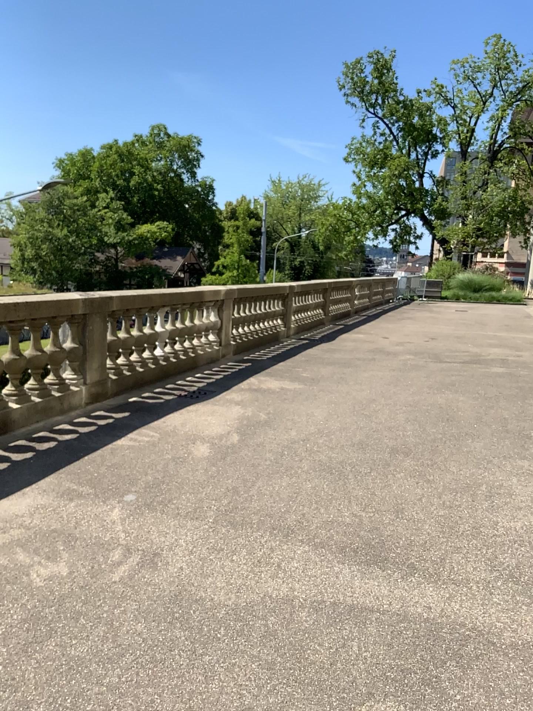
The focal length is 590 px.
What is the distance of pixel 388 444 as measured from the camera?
4840 millimetres

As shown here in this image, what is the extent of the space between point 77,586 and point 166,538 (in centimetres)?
58

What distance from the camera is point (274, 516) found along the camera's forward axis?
3.47 meters

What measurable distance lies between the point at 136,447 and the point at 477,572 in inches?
106

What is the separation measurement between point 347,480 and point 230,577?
4.86ft

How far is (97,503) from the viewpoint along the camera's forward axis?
354cm

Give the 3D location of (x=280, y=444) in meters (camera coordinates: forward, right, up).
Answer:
(4.82, 0.12, -0.79)

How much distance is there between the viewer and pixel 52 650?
87.5 inches

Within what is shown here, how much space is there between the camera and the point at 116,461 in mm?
4277

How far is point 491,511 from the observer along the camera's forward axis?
3609 millimetres

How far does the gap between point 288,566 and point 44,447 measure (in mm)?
2608

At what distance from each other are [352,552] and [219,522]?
771 millimetres

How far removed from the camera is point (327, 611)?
256 cm

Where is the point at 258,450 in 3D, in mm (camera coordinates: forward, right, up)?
(4656, -57, -803)

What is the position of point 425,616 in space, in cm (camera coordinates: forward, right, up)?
(254, 68, -115)

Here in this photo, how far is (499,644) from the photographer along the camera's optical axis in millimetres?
2389

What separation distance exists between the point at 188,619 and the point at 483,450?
302 cm

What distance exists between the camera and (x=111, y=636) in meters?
2.33
